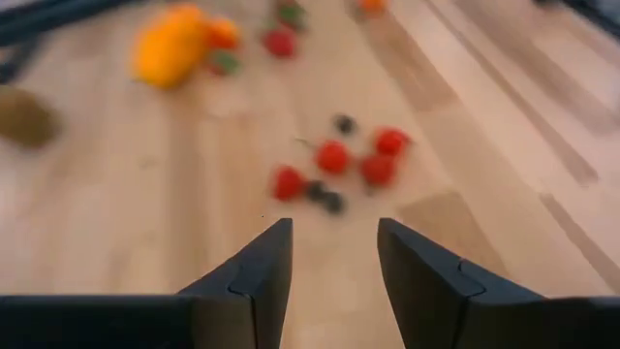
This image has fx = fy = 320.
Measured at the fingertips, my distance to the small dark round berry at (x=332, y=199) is 11.5 centimetres.
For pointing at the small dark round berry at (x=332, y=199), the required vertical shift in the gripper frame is down.
